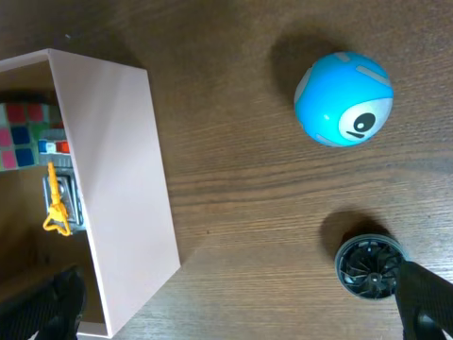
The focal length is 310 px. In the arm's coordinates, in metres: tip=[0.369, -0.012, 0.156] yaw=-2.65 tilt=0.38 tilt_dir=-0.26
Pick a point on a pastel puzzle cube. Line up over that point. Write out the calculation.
Pastel puzzle cube: pixel (5, 127)
Where the gripper would land: (290, 179)
Offset right in the picture ≈ -0.231 m
Offset up in the picture ≈ 0.041 m
Picture right, in the arm's axes = (cos(yaw), sin(yaw)) = (cos(-2.65), sin(-2.65)) = (-0.882, -0.472)
Picture up, in the arm's axes = (-sin(yaw), cos(yaw)) = (0.472, -0.882)
Move = offset right * picture right + offset up * picture up = -0.231 * (-0.882, -0.472) + 0.041 * (0.472, -0.882) = (0.223, 0.073) m
Goal = tip + move = (0.369, -0.012) + (0.223, 0.073) = (0.592, 0.061) m
Distance to move = sqrt(0.223^2 + 0.073^2) = 0.235 m
Lined up to begin with (within 0.02 m)? 0.235 >= 0.02, so no
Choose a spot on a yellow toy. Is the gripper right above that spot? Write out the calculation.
Yellow toy: pixel (58, 212)
Where the gripper would land: (290, 179)
Offset right in the picture ≈ -0.160 m
Offset up in the picture ≈ -0.020 m
Picture right, in the arm's axes = (cos(yaw), sin(yaw)) = (cos(-2.65), sin(-2.65)) = (-0.882, -0.472)
Picture up, in the arm's axes = (-sin(yaw), cos(yaw)) = (0.472, -0.882)
Move = offset right * picture right + offset up * picture up = -0.160 * (-0.882, -0.472) + (-0.020) * (0.472, -0.882) = (0.132, 0.093) m
Goal = tip + move = (0.369, -0.012) + (0.132, 0.093) = (0.501, 0.081) m
Distance to move = sqrt(0.132^2 + 0.093^2) = 0.161 m
Lined up (within 0.02 m)? 0.161 >= 0.02, so no
